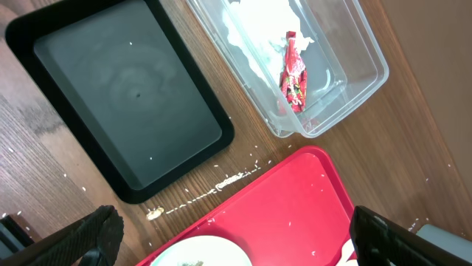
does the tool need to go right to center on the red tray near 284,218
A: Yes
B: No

A

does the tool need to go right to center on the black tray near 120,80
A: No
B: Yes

A

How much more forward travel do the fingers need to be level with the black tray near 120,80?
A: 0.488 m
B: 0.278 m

B

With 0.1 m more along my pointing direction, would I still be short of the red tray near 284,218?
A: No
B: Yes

B

